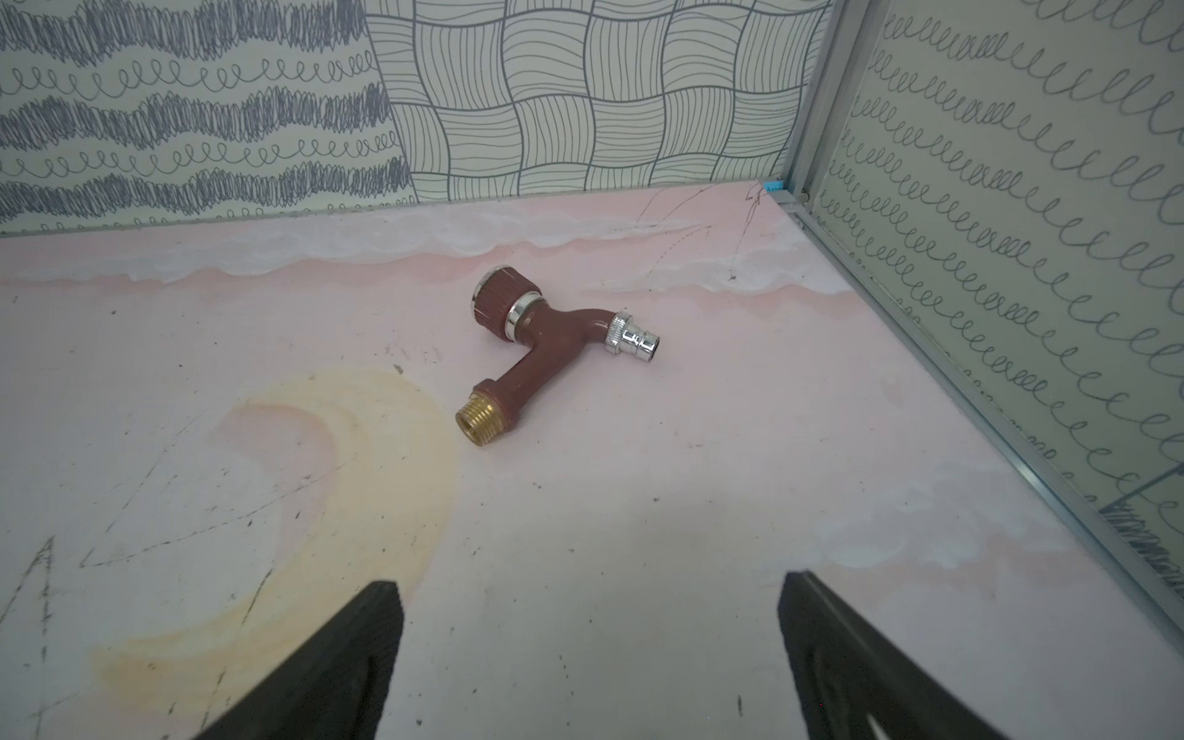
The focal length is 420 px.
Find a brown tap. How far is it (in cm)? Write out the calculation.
Position in the image: (544, 346)
Endpoints: (500, 267), (556, 376)
Size in pixels = sqrt((556 - 500)**2 + (376 - 267)**2) = 123 px
True size ~ 7.1 cm
Distance from the camera = focal length * true size / size in pixels = 420 * 7.1 / 123 = 24.2 cm
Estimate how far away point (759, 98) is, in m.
0.397
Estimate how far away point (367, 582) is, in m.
0.170
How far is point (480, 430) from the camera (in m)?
0.197
